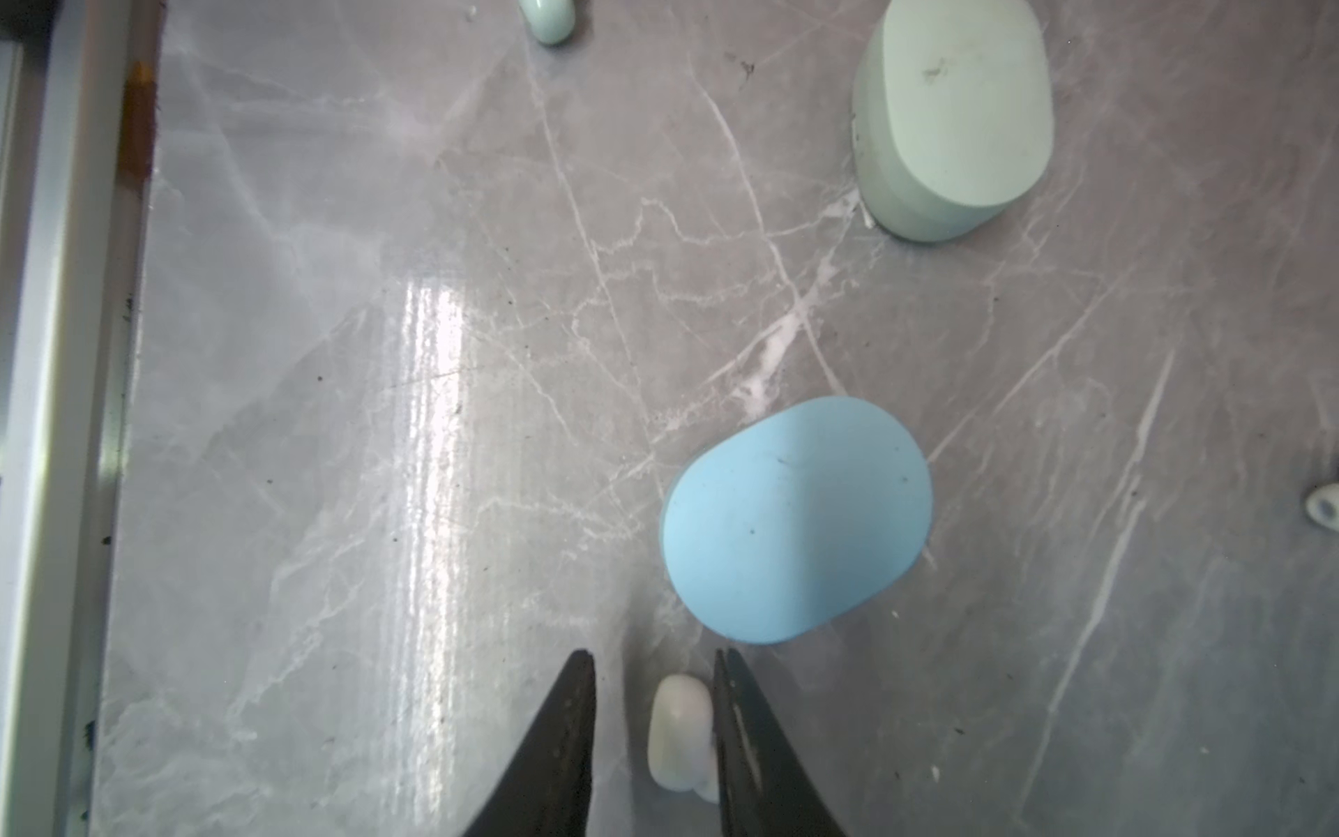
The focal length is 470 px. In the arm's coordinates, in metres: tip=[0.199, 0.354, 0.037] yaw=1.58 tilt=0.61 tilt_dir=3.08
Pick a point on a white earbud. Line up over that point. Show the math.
White earbud: pixel (678, 730)
Going straight down, the gripper lands at: (644, 634)
Offset right in the image: about 0.007 m
Offset up in the image: about -0.015 m
Image right, in the arm's axes = (cos(yaw), sin(yaw)) = (cos(1.58), sin(1.58)) = (-0.009, 1.000)
Image up, in the arm's axes = (-sin(yaw), cos(yaw)) = (-1.000, -0.009)
Move = offset right * image right + offset up * image up = 0.007 * (-0.009, 1.000) + (-0.015) * (-1.000, -0.009) = (0.015, 0.007) m
Goal = tip + move = (0.199, 0.354) + (0.015, 0.007) = (0.214, 0.361) m
Length of the move = sqrt(0.015^2 + 0.007^2) = 0.017 m
Already lined up (within 0.02 m)? 0.017 < 0.02, so yes
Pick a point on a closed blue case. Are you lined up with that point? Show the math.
Closed blue case: pixel (796, 521)
Going straight down, the gripper lands at: (644, 634)
Offset right in the image: about 0.030 m
Offset up in the image: about 0.028 m
Image right, in the arm's axes = (cos(yaw), sin(yaw)) = (cos(1.58), sin(1.58)) = (-0.009, 1.000)
Image up, in the arm's axes = (-sin(yaw), cos(yaw)) = (-1.000, -0.009)
Move = offset right * image right + offset up * image up = 0.030 * (-0.009, 1.000) + 0.028 * (-1.000, -0.009) = (-0.028, 0.030) m
Goal = tip + move = (0.199, 0.354) + (-0.028, 0.030) = (0.171, 0.384) m
Length of the move = sqrt((-0.028)^2 + 0.030^2) = 0.041 m
Lined up (within 0.02 m)? 0.041 >= 0.02, so no
